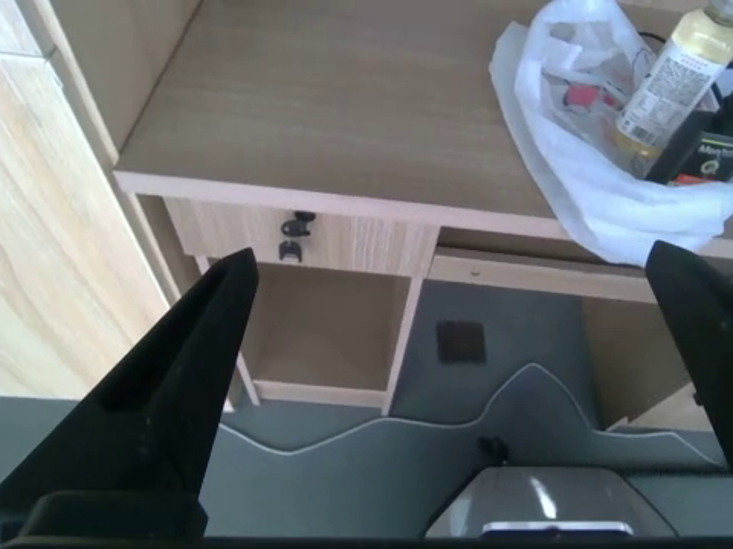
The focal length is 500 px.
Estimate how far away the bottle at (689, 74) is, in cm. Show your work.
Actual span ≈ 6.1 cm
Edges: (659, 55), (710, 87)
Span in pixels = sqrt((710 - 659)^2 + (87 - 55)^2) = 60 px
Distance from the camera = focal length * actual span / span in pixels = 500 * 6.1 / 60 = 50.8 cm
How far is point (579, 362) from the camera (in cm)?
121.9
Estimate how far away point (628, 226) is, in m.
0.461
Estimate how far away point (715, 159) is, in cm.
47.6
